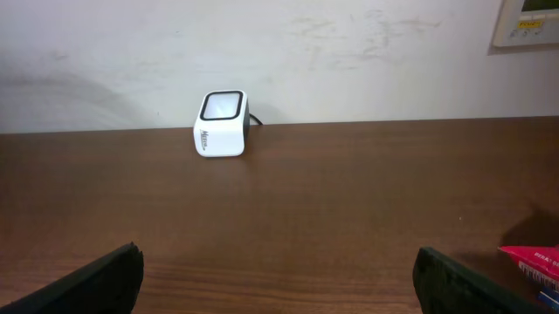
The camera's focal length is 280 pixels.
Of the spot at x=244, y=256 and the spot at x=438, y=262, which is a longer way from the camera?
the spot at x=244, y=256
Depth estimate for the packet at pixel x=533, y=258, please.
about 22.6 cm
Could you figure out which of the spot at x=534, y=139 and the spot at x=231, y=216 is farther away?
the spot at x=534, y=139
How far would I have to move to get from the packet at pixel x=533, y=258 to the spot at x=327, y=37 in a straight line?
about 45.5 cm
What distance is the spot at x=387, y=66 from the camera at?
about 55.6 cm
